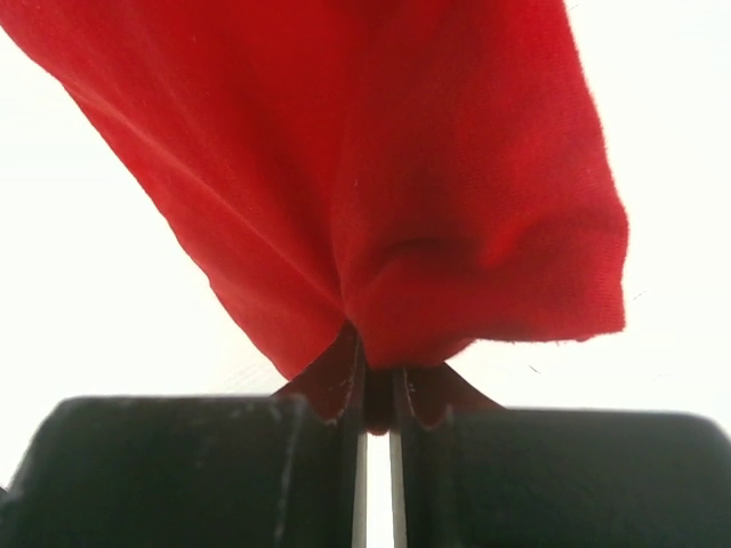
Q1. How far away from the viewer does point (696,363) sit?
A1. Approximately 48.3cm.

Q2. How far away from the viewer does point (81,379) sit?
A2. Approximately 28.6cm.

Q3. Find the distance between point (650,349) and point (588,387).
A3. Approximately 8.2cm.

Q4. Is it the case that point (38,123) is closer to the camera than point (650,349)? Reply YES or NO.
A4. YES.

